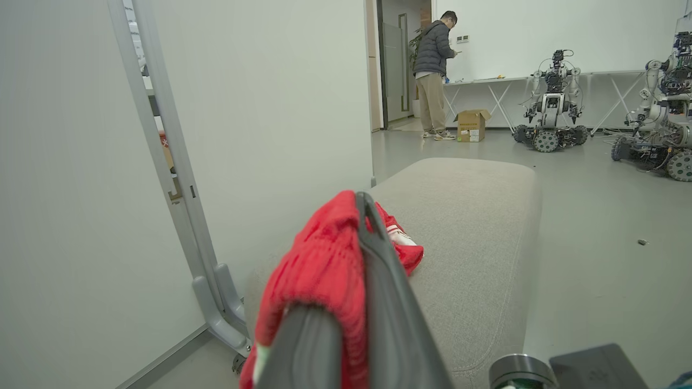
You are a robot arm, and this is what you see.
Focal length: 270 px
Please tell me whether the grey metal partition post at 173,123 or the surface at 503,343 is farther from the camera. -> The grey metal partition post at 173,123.
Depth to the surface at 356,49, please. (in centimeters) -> Approximately 130.0 cm.
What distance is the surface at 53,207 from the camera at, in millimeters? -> Approximately 500 mm.
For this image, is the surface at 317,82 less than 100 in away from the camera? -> Yep.
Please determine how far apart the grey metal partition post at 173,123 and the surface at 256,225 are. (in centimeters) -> Approximately 41.0 cm.
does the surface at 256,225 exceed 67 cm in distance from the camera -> Yep.
